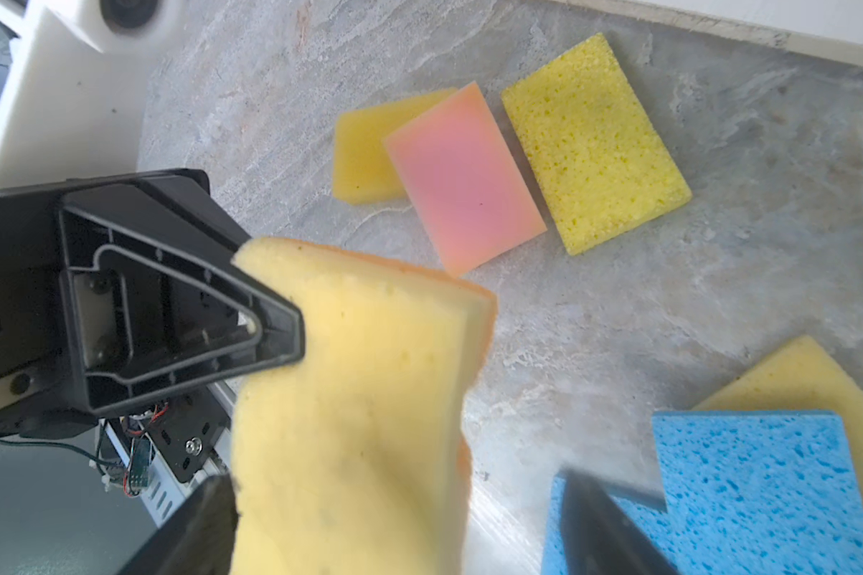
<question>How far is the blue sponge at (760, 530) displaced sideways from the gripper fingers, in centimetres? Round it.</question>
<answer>Right by 17 centimetres</answer>
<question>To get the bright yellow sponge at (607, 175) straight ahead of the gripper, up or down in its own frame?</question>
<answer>Down</answer>
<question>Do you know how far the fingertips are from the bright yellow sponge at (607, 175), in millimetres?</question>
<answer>261 millimetres</answer>
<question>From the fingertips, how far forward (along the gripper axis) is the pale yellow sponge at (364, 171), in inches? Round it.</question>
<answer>12 inches</answer>
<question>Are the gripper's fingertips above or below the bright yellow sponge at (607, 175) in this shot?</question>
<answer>Below</answer>
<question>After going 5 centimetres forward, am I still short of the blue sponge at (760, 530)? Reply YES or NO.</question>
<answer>YES</answer>
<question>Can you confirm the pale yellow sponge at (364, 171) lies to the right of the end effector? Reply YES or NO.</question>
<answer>NO</answer>
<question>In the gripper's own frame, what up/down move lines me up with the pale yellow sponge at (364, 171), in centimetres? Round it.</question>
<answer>Down by 5 centimetres</answer>
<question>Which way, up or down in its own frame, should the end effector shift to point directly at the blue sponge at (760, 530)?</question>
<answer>Down</answer>
